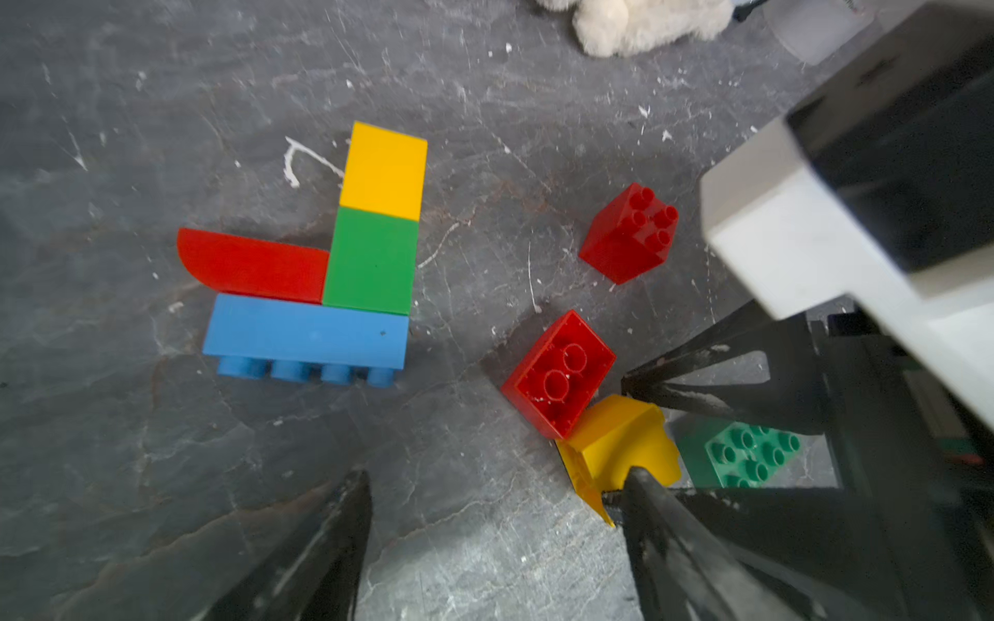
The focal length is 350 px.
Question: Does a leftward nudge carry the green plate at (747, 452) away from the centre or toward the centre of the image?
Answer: toward the centre

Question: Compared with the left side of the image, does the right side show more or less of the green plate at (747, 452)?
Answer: more

